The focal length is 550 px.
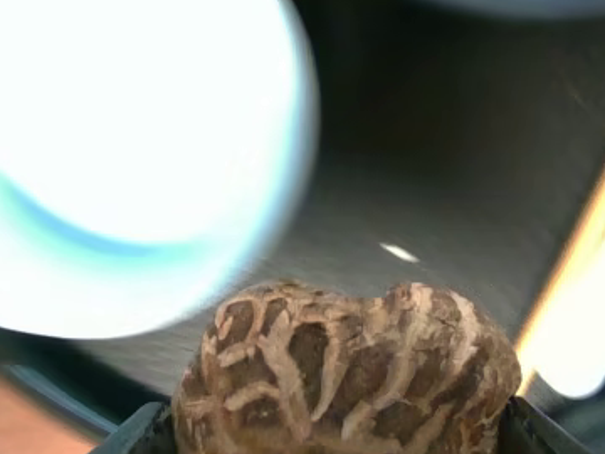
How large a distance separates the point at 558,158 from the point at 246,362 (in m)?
0.15

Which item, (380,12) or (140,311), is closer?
(140,311)

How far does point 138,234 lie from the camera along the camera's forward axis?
18.8cm

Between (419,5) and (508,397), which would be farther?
(419,5)

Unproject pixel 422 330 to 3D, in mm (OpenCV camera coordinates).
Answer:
(18, 15, 78)

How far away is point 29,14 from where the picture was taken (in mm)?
179

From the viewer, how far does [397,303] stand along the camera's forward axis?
8.0 centimetres

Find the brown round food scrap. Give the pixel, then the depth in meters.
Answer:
(350, 389), 0.077 meters

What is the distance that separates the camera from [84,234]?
18.7 centimetres

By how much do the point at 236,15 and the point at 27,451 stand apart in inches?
6.56

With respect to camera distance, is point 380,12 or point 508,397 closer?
point 508,397

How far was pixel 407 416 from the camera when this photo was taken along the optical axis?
0.08 metres

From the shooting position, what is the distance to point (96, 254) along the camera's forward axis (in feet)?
0.60

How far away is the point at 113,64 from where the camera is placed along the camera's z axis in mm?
186

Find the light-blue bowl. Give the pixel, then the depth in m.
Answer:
(47, 120), 0.187 m

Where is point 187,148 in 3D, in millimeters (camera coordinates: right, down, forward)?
(-38, -26, 186)

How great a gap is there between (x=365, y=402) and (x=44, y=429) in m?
0.17

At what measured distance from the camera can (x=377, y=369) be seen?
0.252 ft

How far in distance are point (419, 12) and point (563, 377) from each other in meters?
0.14
